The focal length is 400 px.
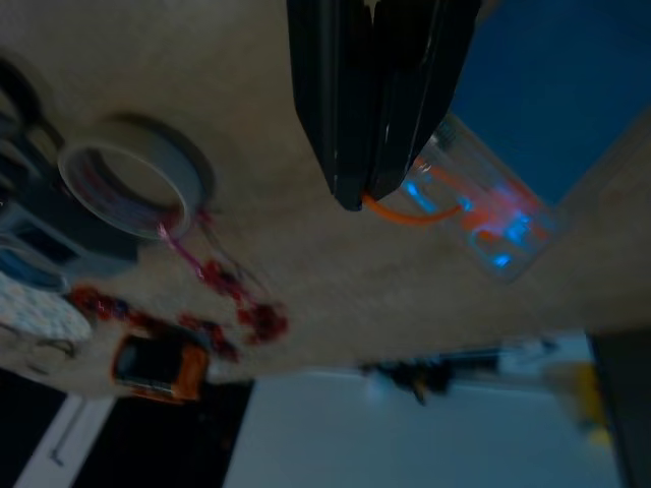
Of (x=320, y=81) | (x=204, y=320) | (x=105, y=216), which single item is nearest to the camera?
(x=320, y=81)

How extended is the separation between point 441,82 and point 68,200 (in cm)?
29.3

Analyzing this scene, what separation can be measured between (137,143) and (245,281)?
0.178 meters

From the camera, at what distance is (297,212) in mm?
285

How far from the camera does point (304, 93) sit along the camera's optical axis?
0.076 metres

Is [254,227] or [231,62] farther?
[254,227]

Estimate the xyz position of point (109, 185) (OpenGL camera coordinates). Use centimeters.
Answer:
(-15.1, 4.5, -28.1)

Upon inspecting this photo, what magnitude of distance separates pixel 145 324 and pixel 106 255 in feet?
0.762

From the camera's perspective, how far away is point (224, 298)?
415 millimetres

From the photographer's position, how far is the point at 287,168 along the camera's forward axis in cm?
25.1

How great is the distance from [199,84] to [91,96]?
0.239ft

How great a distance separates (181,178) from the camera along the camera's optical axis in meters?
0.252

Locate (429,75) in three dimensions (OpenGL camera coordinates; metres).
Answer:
(0.017, 0.029, -0.067)

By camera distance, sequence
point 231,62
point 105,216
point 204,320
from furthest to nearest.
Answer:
1. point 204,320
2. point 105,216
3. point 231,62

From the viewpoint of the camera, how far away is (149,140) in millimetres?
239

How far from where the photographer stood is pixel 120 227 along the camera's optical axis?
28.4 cm

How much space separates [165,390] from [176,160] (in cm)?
31.4

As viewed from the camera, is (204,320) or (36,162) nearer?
(36,162)

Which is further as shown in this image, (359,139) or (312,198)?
(312,198)

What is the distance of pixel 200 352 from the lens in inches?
19.97

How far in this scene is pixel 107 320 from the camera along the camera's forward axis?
1.700 ft

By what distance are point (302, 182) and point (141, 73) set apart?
4.22 inches

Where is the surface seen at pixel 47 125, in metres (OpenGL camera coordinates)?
(-0.179, 0.080, -0.258)
